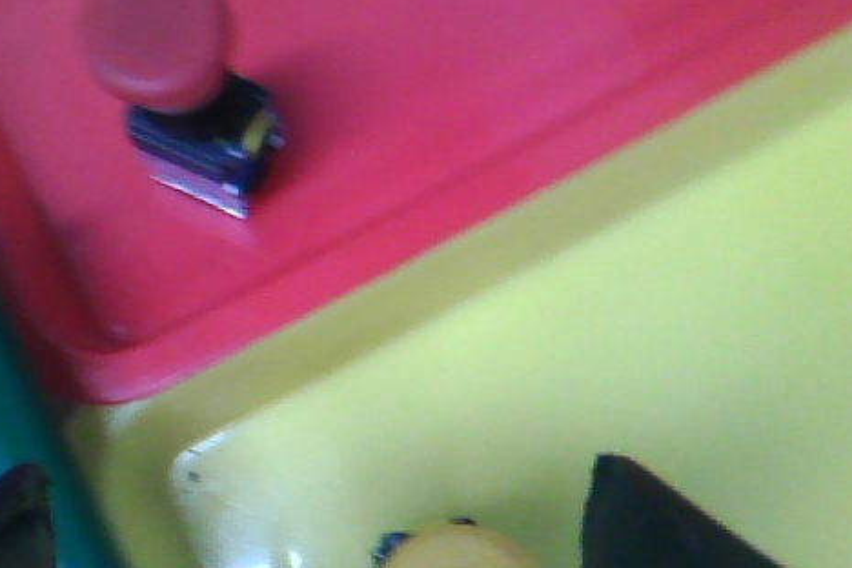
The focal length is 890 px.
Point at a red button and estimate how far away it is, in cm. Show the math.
Position in the image: (159, 15)
Endpoints: (82, 25), (228, 44)
Size in pixels = √((228 − 82)² + (44 − 25)²) = 147 px
True size ≈ 3.6 cm
Distance = focal length × true size ÷ size in pixels = 890 × 3.6 ÷ 147 = 21.8 cm
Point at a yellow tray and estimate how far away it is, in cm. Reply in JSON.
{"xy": [689, 310], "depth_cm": 27.2}
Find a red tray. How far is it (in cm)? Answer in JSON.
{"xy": [457, 37], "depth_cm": 30.3}
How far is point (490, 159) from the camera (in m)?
0.288
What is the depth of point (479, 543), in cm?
18.8
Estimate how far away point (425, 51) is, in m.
0.302
